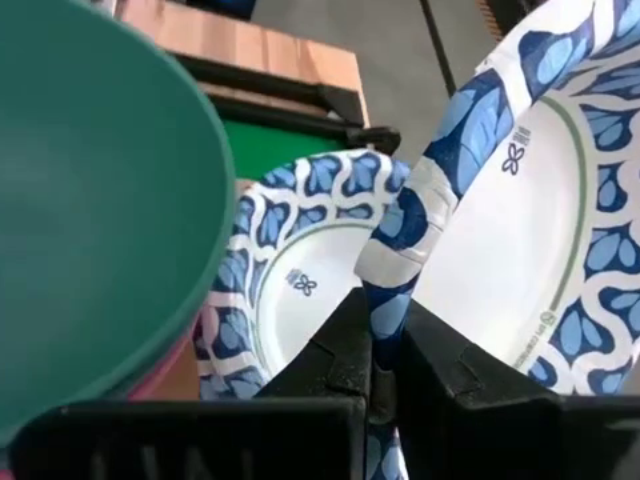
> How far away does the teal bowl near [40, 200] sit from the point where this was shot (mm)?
189mm
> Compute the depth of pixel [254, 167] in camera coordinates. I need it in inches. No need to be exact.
19in
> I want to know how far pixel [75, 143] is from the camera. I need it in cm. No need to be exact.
19cm
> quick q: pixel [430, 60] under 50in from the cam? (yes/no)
No
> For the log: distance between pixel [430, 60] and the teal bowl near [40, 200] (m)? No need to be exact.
2.57m
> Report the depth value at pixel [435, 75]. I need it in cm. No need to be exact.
237cm
